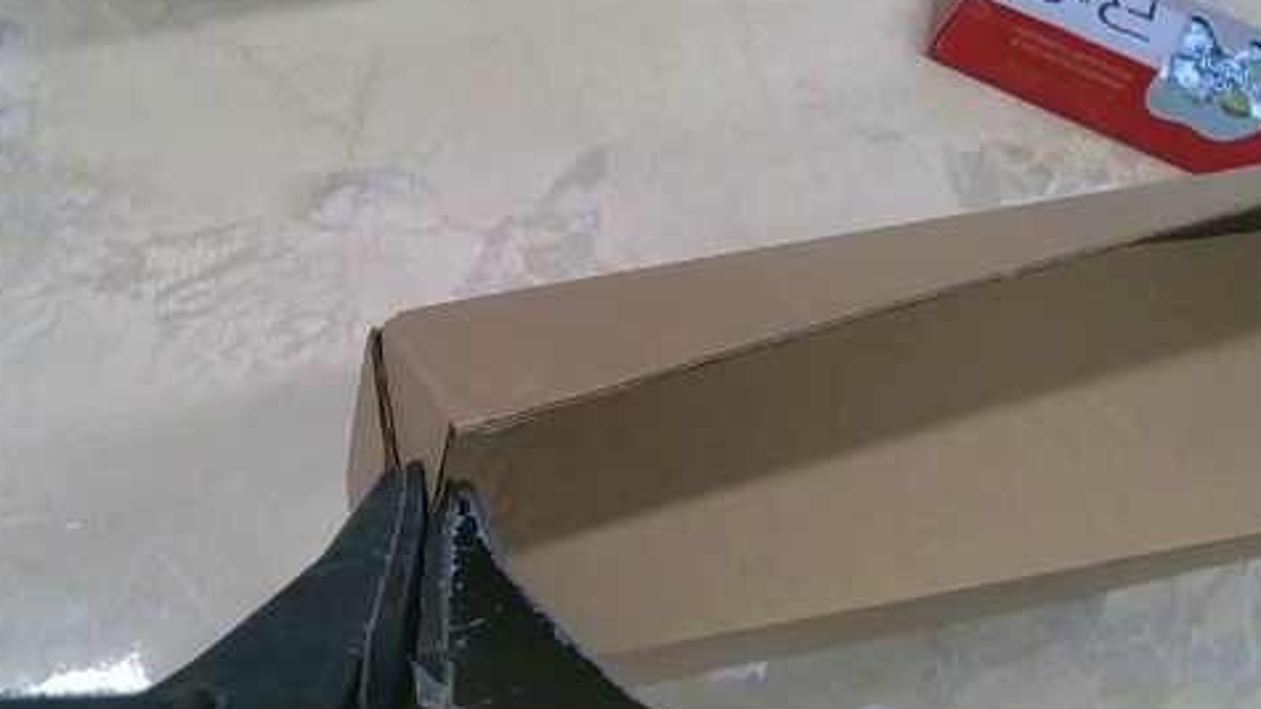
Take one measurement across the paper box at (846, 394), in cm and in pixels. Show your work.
Real span ~ 6.6 cm
Endpoints: (820, 239), (887, 632)
Span in the image = sqrt((887 - 820)**2 + (632 - 239)**2) = 399 px
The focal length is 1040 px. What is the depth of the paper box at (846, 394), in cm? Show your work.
Depth = focal length * real span / span in the image = 1040 * 6.6 / 399 = 17.2 cm
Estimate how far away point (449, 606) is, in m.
0.095
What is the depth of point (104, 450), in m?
0.345
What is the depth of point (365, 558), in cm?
10.8
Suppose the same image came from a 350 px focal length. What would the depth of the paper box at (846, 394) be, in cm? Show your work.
Depth = focal length * real span / span in the image = 350 * 6.6 / 399 = 5.8 cm
